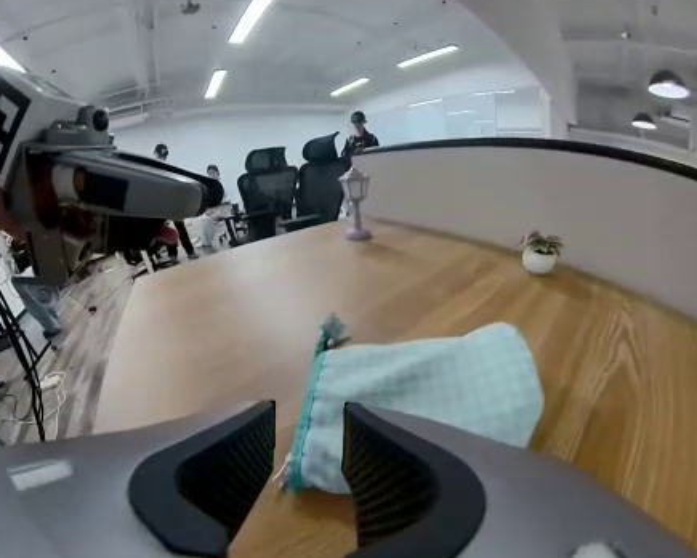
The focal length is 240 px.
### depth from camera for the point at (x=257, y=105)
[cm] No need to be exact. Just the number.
469

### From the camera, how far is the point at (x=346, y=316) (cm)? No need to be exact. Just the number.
34

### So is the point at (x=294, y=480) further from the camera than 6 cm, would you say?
yes

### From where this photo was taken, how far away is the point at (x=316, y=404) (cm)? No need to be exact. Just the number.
18

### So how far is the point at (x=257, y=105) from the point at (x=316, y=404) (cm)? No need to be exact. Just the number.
647

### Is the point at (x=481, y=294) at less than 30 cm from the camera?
no

